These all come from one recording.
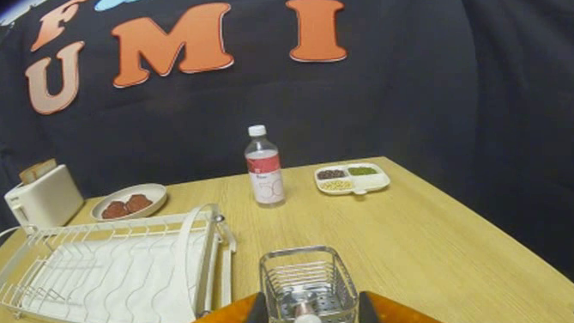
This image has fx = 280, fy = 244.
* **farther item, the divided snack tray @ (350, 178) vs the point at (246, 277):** the divided snack tray @ (350, 178)
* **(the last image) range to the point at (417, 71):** 26.9 in
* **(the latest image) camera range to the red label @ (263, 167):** 19.1 in
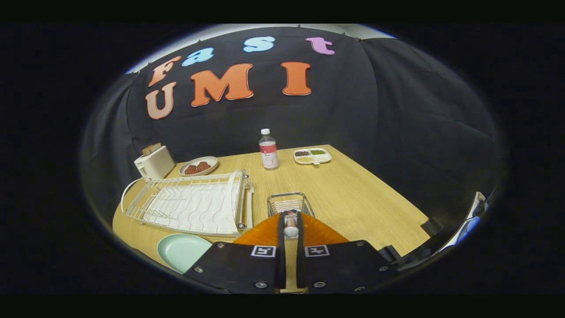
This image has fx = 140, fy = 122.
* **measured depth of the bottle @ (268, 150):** 19.2 in
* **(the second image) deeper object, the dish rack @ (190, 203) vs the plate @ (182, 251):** the dish rack
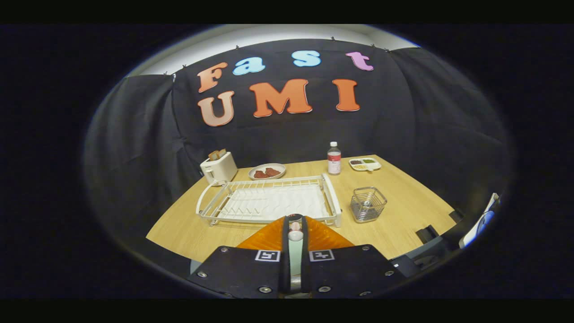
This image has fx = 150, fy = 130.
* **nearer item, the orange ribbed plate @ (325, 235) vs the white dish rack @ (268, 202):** the orange ribbed plate
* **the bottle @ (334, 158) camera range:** 23.7 in
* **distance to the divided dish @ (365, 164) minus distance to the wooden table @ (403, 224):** 15.2 in
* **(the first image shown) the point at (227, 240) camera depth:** 15.8 in
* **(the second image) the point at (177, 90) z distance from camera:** 19.2 in
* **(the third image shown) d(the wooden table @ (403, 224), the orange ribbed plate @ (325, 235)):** 14.8 in
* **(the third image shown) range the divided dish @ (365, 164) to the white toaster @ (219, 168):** 27.7 in
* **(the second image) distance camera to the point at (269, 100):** 24.3 in
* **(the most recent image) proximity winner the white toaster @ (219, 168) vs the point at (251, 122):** the white toaster @ (219, 168)
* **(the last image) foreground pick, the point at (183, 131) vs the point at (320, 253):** the point at (320, 253)
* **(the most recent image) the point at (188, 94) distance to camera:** 27.1 in
